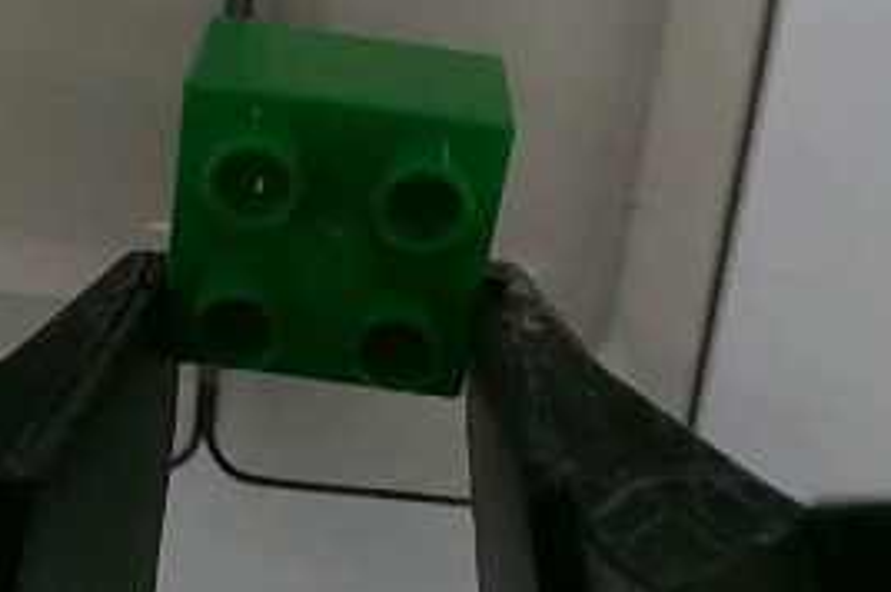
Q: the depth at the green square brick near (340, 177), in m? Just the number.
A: 0.137
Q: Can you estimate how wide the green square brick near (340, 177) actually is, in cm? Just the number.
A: 3.4
